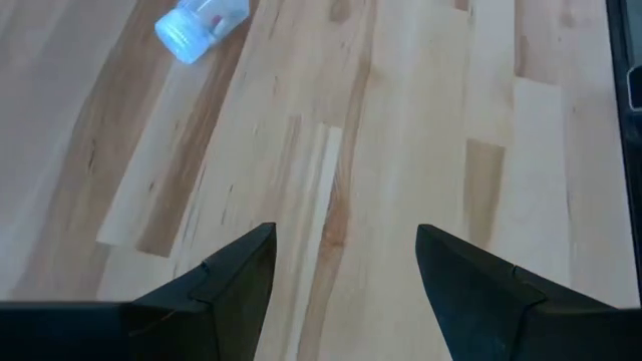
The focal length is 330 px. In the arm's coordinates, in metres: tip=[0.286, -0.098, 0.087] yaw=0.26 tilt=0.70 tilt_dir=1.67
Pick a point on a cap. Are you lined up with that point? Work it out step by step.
Cap: pixel (184, 34)
Where the gripper would land if it went straight down: (318, 267)
Offset right in the image ≈ -0.093 m
Offset up in the image ≈ 0.147 m
Image right, in the arm's axes = (cos(yaw), sin(yaw)) = (cos(0.26), sin(0.26)) = (0.966, 0.257)
Image up, in the arm's axes = (-sin(yaw), cos(yaw)) = (-0.257, 0.966)
Move = offset right × image right + offset up × image up = -0.093 × (0.966, 0.257) + 0.147 × (-0.257, 0.966) = (-0.128, 0.118) m
Target = tip + move = (0.286, -0.098) + (-0.128, 0.118) = (0.158, 0.020) m
Length of the move = √((-0.128)² + 0.118²) = 0.174 m
Lined up (within 0.02 m)? 0.174 ≥ 0.02, so no
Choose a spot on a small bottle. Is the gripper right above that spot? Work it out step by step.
Small bottle: pixel (202, 20)
Where the gripper would land if it went straight down: (318, 267)
Offset right in the image ≈ -0.082 m
Offset up in the image ≈ 0.157 m
Image right, in the arm's axes = (cos(yaw), sin(yaw)) = (cos(0.26), sin(0.26)) = (0.966, 0.257)
Image up, in the arm's axes = (-sin(yaw), cos(yaw)) = (-0.257, 0.966)
Move = offset right × image right + offset up × image up = -0.082 × (0.966, 0.257) + 0.157 × (-0.257, 0.966) = (-0.120, 0.131) m
Target = tip + move = (0.286, -0.098) + (-0.120, 0.131) = (0.166, 0.033) m
Length of the move = √((-0.120)² + 0.131²) = 0.178 m
Lined up (within 0.02 m)? 0.178 ≥ 0.02, so no
